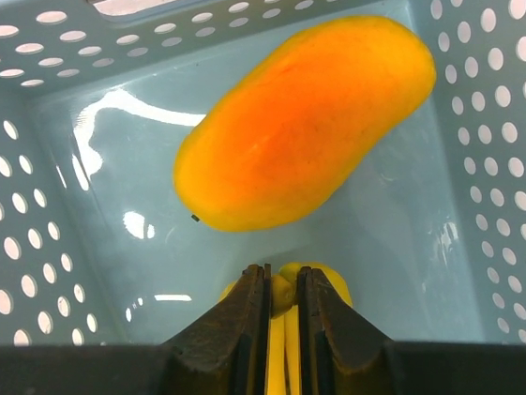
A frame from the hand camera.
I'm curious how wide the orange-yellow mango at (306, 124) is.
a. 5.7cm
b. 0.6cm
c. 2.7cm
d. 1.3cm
a
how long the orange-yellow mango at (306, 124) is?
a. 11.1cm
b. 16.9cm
a
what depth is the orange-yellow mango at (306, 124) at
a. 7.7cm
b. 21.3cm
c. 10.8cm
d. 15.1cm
d
